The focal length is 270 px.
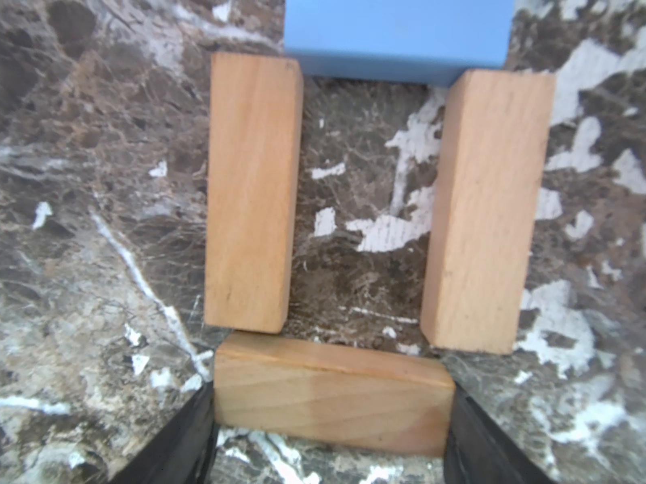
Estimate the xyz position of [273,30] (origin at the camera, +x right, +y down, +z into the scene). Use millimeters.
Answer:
(-16, -64, 89)

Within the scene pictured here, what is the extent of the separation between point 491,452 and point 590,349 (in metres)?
0.06

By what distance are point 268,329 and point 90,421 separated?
0.09 metres

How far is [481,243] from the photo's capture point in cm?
7.8

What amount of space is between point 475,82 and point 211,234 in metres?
0.08

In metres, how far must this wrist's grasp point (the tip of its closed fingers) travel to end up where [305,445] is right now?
0.03

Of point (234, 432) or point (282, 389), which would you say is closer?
point (282, 389)

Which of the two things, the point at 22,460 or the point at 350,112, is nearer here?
the point at 350,112

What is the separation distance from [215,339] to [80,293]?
53 mm

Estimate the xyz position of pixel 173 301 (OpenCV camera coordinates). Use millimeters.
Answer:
(-55, 21, 101)

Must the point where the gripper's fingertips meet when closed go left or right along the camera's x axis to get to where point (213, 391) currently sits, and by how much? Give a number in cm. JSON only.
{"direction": "left", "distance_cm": 3.8}

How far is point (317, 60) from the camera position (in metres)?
0.08

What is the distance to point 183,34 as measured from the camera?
90 millimetres

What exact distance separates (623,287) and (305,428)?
116 mm

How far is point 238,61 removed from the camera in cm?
7.6

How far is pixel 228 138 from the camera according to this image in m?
0.08

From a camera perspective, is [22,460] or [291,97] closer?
[291,97]

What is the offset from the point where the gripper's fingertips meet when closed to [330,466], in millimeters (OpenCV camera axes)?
(1, 30, 9)

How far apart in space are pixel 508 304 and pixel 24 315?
17.0 cm

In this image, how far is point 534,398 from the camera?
0.318 feet

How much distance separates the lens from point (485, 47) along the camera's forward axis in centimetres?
7.2

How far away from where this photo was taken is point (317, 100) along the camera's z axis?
0.296ft

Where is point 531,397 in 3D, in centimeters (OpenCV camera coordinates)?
(7.6, 5.3, 9.7)

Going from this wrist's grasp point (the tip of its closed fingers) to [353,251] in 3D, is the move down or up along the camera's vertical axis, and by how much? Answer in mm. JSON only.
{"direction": "up", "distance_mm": 48}

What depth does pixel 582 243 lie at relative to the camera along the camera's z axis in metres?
0.09
